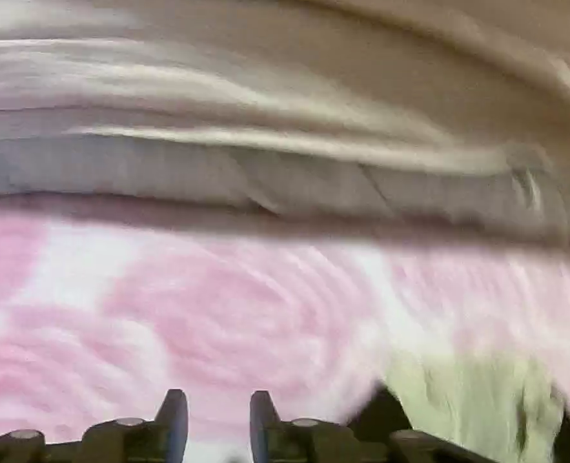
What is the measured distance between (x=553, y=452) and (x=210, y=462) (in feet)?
0.556

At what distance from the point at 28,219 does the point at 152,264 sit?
0.224ft

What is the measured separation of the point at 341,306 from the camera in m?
0.233

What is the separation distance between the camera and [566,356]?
0.853 ft

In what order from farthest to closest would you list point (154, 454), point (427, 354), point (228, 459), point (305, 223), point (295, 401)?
point (305, 223) > point (427, 354) > point (295, 401) > point (228, 459) > point (154, 454)

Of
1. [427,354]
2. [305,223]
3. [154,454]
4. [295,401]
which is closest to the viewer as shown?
[154,454]

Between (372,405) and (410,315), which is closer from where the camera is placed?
(372,405)

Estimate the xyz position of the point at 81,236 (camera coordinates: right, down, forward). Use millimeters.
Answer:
(-97, 1, 217)

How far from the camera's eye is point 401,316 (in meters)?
0.241

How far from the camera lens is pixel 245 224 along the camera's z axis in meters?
0.256

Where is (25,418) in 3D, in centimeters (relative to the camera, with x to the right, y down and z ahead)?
(-9.3, 6.6, 14.6)

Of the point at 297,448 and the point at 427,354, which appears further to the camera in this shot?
the point at 427,354

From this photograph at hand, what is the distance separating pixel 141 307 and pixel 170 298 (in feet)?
0.046

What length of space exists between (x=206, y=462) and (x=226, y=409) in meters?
0.024

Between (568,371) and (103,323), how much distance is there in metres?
0.263

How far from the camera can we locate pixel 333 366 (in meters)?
0.206

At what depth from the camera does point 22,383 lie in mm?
156

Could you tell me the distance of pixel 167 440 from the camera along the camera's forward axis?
0.095m

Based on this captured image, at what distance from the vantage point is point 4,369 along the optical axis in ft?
0.515

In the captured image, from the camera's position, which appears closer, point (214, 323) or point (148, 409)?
point (148, 409)

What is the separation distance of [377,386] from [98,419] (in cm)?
12.0

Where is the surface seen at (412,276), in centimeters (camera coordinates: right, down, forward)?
(7.2, 2.4, 26.6)

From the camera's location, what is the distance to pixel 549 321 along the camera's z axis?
0.279m
